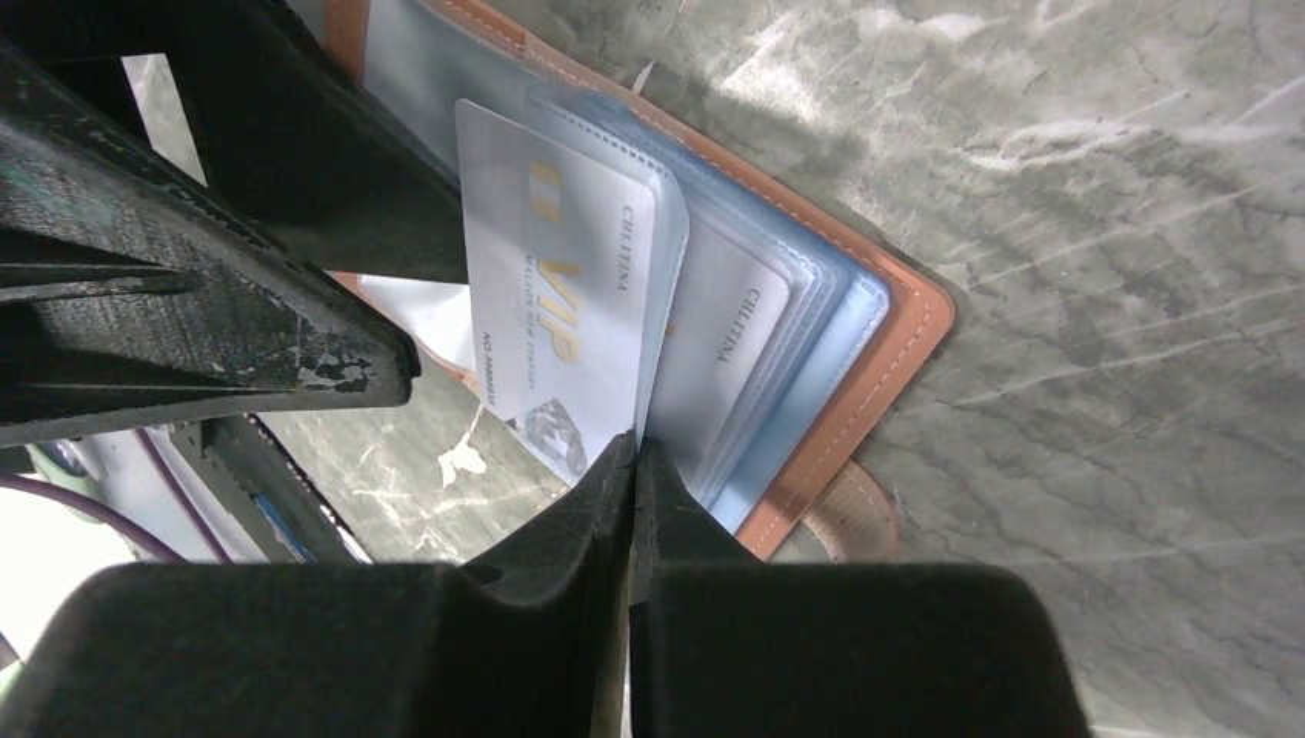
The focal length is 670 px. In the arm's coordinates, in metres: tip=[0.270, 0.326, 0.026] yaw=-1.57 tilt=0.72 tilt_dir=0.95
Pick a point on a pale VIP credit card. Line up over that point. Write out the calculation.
Pale VIP credit card: pixel (554, 292)
Spot straight below the gripper: (679, 418)
Offset right in the picture ≈ -0.021 m
Offset up in the picture ≈ 0.033 m
Picture right, in the arm's axes = (cos(yaw), sin(yaw)) = (cos(-1.57), sin(-1.57)) = (0.001, -1.000)
Picture up, in the arm's axes = (-sin(yaw), cos(yaw)) = (1.000, 0.001)
Move = offset right × picture right + offset up × picture up = -0.021 × (0.001, -1.000) + 0.033 × (1.000, 0.001) = (0.033, 0.021) m
New position = tip + move = (0.270, 0.326) + (0.033, 0.021) = (0.303, 0.347) m
Length of the move = √(0.033² + 0.021²) = 0.039 m
Already lined up (within 0.02 m)? 0.039 ≥ 0.02, so no
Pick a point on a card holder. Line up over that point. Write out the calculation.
Card holder: pixel (910, 317)
Spot straight below the gripper: (679, 418)
Offset right in the picture ≈ 0.050 m
Offset up in the picture ≈ 0.039 m
Picture right, in the arm's axes = (cos(yaw), sin(yaw)) = (cos(-1.57), sin(-1.57)) = (0.001, -1.000)
Picture up, in the arm's axes = (-sin(yaw), cos(yaw)) = (1.000, 0.001)
Move = offset right × picture right + offset up × picture up = 0.050 × (0.001, -1.000) + 0.039 × (1.000, 0.001) = (0.039, -0.050) m
New position = tip + move = (0.270, 0.326) + (0.039, -0.050) = (0.309, 0.276) m
Length of the move = √(0.039² + (-0.050)²) = 0.063 m
Already lined up (within 0.02 m)? 0.063 ≥ 0.02, so no
